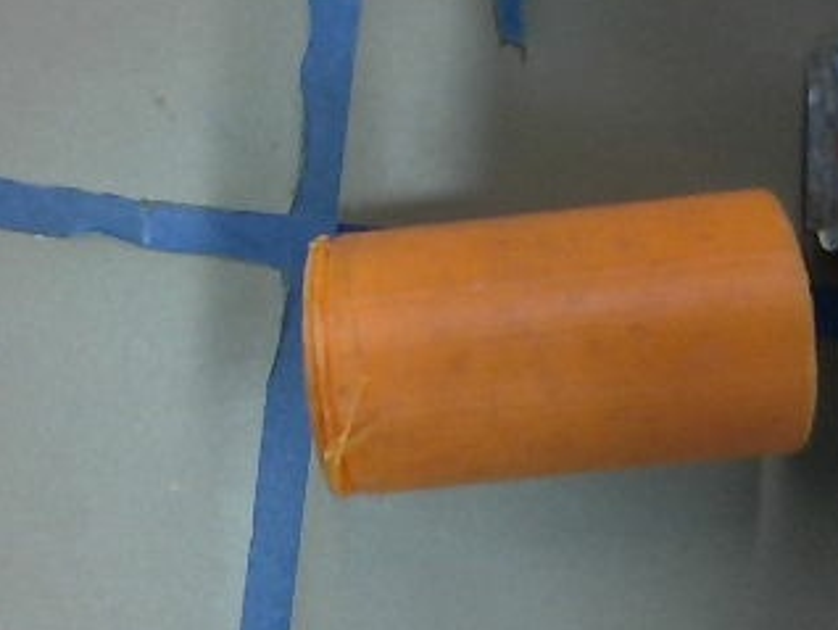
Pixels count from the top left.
**Before I do anything, I need to know how wide the plain orange cylinder seen at (562,341) is. (in cm)**
4.4 cm.

**What is the length of the plain orange cylinder seen at (562,341) at its widest or tallest, whichever is longer? (in cm)**
8.0 cm.

